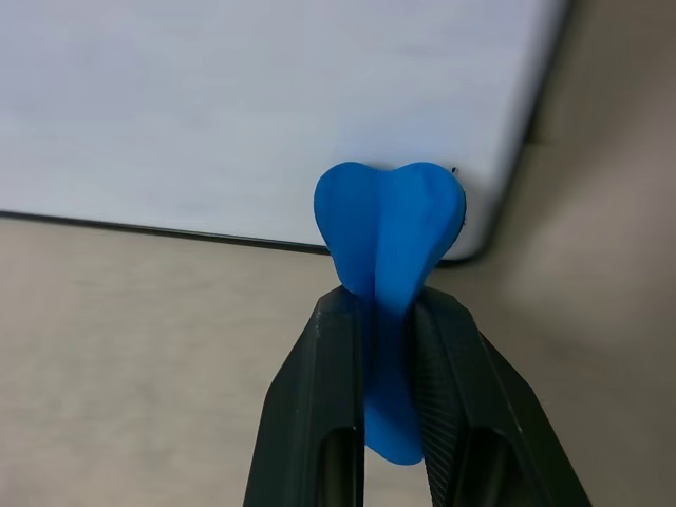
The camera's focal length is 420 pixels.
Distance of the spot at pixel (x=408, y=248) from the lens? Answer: approx. 8.8 cm
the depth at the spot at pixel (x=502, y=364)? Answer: approx. 6.8 cm
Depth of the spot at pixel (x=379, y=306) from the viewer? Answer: approx. 8.9 cm
